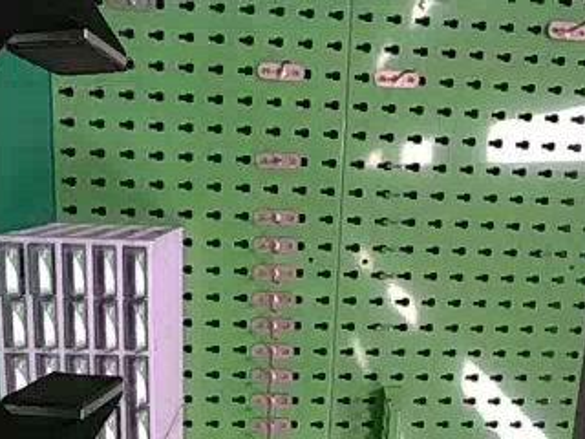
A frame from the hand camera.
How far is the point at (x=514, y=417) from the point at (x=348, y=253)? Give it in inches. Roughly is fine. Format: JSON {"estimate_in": 19}
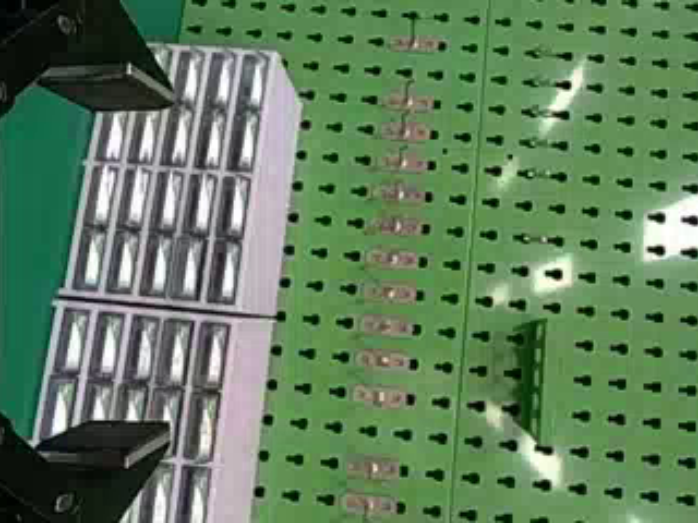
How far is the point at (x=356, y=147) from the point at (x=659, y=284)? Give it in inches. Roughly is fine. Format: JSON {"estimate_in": 20}
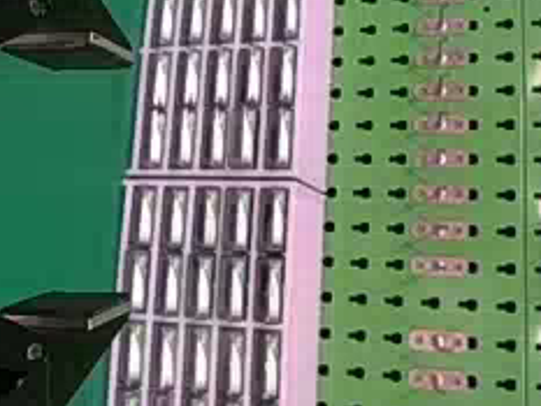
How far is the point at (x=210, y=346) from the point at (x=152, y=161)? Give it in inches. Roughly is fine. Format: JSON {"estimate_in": 9}
